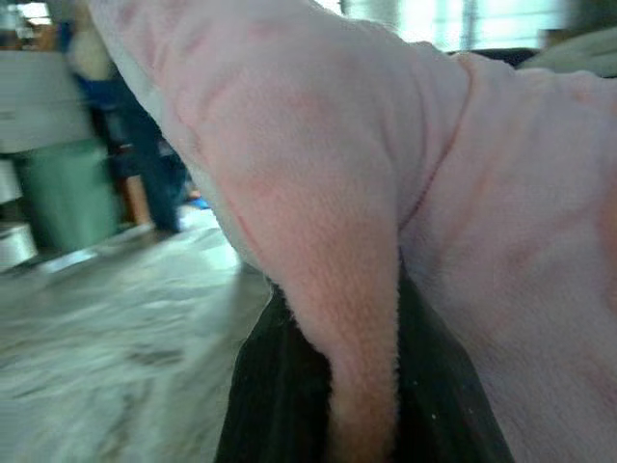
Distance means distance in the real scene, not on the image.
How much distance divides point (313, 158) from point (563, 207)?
75 mm

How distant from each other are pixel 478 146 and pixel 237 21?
7.4 cm

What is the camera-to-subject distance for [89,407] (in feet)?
3.22

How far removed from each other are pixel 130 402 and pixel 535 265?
3.654 ft

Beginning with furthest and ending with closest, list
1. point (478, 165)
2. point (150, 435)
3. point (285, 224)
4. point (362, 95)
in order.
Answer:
point (150, 435) → point (478, 165) → point (362, 95) → point (285, 224)

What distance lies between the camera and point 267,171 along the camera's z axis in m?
0.07

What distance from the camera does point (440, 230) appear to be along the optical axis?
98 millimetres

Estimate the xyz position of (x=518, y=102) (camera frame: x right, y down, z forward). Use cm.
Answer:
(6.6, -4.2, 12.4)

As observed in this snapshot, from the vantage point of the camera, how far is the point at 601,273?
9.2cm

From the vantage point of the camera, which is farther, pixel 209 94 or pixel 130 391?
pixel 130 391

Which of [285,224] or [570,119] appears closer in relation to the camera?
[285,224]

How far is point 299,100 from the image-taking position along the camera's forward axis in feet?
0.24

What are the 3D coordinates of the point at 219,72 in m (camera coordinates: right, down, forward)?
(-0.020, -0.036, 0.086)

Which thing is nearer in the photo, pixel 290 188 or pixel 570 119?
pixel 290 188

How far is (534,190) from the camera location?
10.3 centimetres

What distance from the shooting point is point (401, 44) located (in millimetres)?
114

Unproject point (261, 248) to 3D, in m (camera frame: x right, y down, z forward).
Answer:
(-0.008, 0.002, 0.064)

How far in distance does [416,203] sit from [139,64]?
10.4 centimetres

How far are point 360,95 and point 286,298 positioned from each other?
0.157ft

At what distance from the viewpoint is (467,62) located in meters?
0.13

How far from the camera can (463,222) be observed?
98 millimetres

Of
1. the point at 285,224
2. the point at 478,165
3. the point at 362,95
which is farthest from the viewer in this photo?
the point at 478,165
